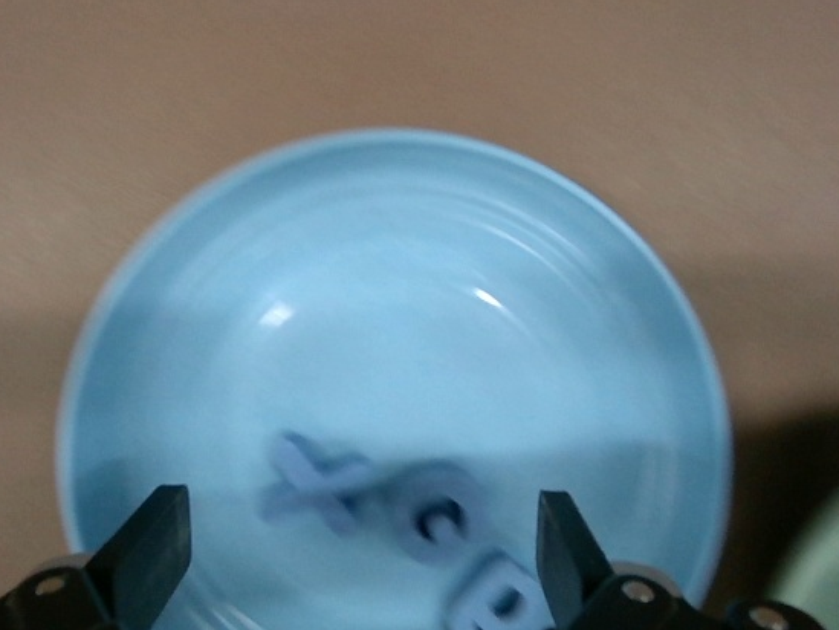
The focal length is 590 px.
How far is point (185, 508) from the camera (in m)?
0.15
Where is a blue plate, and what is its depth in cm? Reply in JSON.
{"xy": [405, 298], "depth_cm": 19.2}
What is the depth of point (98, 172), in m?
0.20
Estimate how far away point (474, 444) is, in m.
0.19
